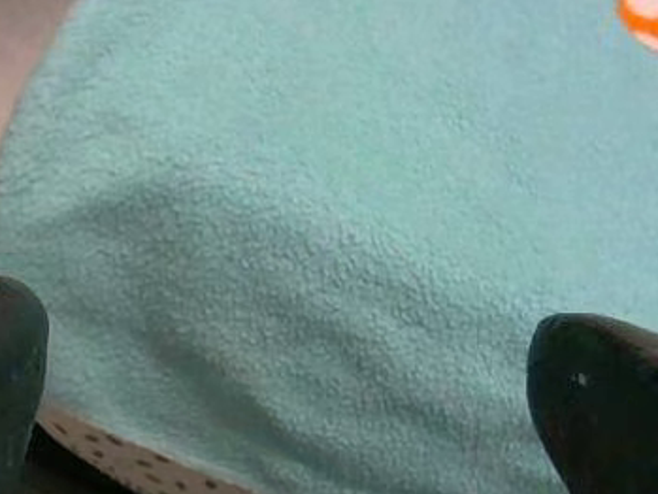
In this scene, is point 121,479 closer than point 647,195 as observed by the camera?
No

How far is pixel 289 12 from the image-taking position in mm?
243

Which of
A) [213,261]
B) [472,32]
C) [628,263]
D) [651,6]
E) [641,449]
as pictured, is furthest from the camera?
[651,6]

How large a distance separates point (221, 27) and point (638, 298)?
14.3 cm

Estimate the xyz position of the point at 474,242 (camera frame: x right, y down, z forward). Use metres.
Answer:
(0.039, -0.001, 0.216)

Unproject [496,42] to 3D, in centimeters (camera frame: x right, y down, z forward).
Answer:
(5.7, -7.0, 27.2)

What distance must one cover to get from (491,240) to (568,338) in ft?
0.403

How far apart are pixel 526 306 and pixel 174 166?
10.1 cm

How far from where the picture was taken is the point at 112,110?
0.671 feet

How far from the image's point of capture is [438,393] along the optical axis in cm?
20.7

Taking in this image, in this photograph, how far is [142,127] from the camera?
0.203 meters

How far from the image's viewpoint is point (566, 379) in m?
0.097

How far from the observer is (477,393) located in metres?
0.207

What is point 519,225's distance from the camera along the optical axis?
0.226 m

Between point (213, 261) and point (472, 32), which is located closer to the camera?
point (213, 261)

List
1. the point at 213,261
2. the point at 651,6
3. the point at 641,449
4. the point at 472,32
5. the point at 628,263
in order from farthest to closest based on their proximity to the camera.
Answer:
the point at 651,6, the point at 472,32, the point at 628,263, the point at 213,261, the point at 641,449

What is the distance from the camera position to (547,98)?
0.866ft

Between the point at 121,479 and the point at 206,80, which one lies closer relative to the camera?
the point at 206,80

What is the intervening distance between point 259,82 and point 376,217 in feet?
0.174

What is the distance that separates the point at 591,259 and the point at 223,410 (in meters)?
0.114

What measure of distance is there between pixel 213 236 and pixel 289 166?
0.092 ft

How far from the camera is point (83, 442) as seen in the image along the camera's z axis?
12.44 inches

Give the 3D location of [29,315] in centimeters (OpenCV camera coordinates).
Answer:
(-3.7, 0.8, 9.0)
